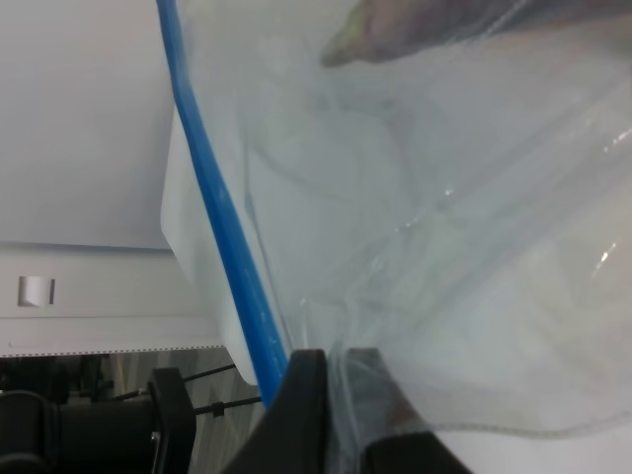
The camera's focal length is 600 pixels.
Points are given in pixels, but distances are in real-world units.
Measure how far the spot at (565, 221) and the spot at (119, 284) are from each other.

49.7 inches

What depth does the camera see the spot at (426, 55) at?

13.1 inches

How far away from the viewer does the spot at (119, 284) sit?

54.7 inches

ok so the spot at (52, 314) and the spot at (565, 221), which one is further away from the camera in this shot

the spot at (52, 314)

